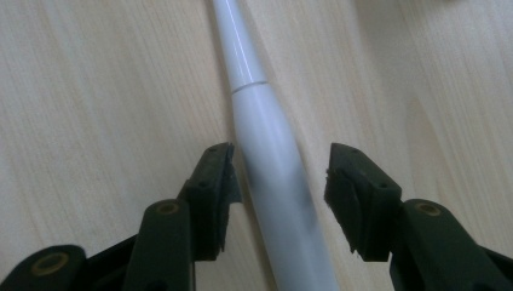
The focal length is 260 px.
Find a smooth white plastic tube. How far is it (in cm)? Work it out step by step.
Pixel: (278, 186)
Endpoints: (243, 154), (294, 139)
Apparent size = sqrt((294 - 243)**2 + (154 - 139)**2) = 53 px
True size ~ 2.2 cm
Depth = focal length * true size / apparent size = 260 * 2.2 / 53 = 10.8 cm
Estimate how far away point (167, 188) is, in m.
0.123
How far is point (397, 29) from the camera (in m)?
0.132
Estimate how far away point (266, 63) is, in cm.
12.5
